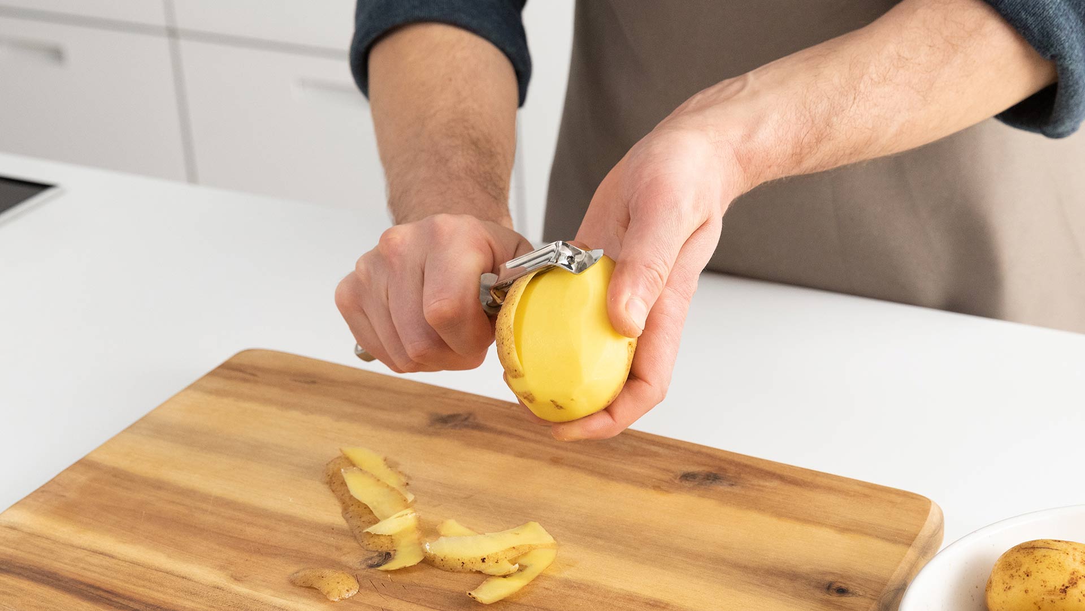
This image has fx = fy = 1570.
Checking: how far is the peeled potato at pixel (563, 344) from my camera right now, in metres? 0.882 metres.
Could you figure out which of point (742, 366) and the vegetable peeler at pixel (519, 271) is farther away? Point (742, 366).
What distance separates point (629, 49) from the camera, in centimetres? 129.1 centimetres.
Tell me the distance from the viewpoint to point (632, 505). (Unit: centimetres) 96.1 centimetres.
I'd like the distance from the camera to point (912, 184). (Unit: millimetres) 1252 millimetres.
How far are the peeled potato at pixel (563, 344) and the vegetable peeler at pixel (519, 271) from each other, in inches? 2.1 inches.
